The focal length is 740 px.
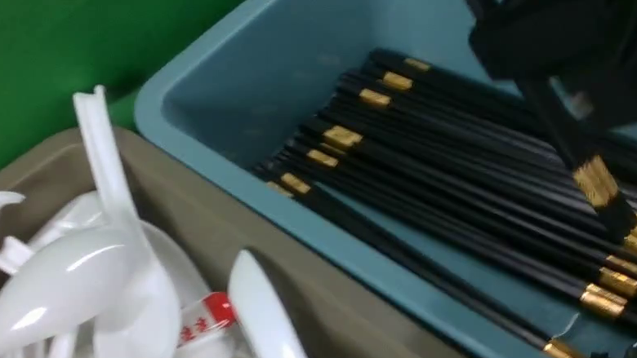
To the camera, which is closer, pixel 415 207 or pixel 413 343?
pixel 413 343

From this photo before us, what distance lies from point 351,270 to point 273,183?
0.473 feet

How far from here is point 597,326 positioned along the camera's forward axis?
0.38 meters

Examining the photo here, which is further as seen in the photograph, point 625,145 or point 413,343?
point 625,145

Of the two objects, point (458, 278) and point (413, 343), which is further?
point (458, 278)

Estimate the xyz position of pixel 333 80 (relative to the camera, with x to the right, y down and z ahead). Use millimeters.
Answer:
(10, -68, 512)

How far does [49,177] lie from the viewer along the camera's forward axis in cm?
37.8

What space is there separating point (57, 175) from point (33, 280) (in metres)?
0.06

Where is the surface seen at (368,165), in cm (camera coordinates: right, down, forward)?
(3.1, -0.8, 46.1)

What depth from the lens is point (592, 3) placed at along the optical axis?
8.57 inches

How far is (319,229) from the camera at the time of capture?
33.7 cm

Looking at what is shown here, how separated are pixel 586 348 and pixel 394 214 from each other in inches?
5.18

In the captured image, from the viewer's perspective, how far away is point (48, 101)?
0.38 metres

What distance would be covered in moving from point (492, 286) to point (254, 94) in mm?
187

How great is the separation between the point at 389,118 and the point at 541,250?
0.447 ft

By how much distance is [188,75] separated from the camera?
0.41 meters

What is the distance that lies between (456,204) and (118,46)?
209 mm

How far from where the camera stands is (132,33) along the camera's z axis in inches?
15.91

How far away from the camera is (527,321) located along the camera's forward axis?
0.38 meters

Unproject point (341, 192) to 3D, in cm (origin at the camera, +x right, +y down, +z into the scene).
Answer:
(1.4, 0.9, 45.5)

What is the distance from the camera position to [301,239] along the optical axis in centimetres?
33.5
